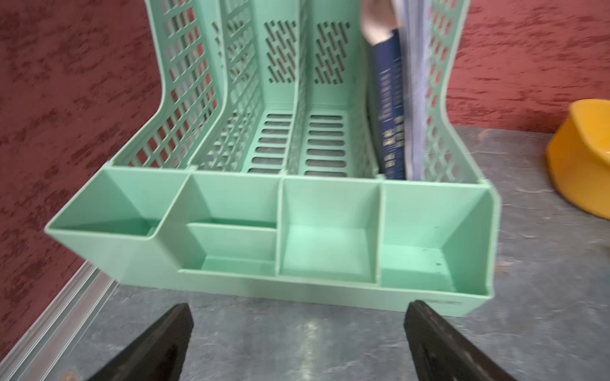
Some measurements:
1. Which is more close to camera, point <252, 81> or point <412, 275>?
Point <412, 275>
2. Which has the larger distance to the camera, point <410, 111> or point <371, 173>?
Point <371, 173>
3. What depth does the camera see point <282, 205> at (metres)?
About 0.184 m
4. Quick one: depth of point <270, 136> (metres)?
About 0.368 m
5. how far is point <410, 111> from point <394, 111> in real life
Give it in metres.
About 0.012 m
